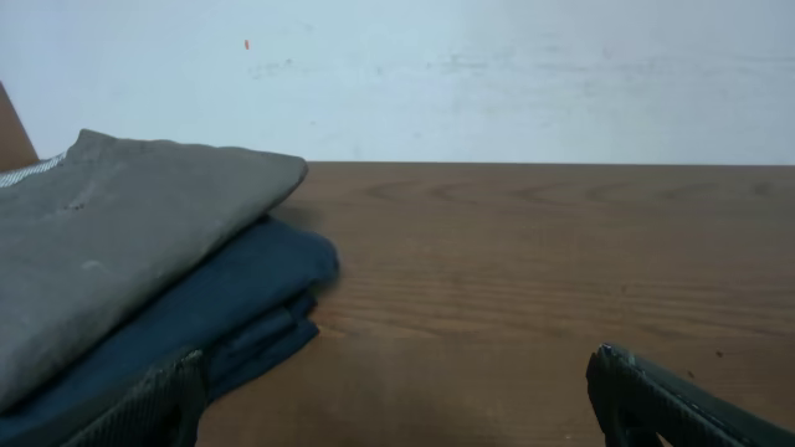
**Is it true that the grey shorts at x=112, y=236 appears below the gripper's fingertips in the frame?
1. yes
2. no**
2.

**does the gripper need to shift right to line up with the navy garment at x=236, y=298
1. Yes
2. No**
2.

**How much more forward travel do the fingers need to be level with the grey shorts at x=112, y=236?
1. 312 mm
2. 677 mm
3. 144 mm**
3.

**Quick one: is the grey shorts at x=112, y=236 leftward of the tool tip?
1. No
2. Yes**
2.

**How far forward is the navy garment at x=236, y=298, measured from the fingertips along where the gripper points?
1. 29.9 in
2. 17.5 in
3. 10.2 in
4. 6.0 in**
4.

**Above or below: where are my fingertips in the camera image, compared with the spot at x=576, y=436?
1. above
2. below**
1.

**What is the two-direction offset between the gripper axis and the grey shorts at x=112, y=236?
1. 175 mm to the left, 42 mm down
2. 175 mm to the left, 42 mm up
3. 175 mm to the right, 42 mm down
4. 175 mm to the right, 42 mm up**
1.

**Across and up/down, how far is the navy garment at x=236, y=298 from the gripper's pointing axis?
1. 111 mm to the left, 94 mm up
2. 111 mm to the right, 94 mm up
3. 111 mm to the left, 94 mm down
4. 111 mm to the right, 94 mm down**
3.

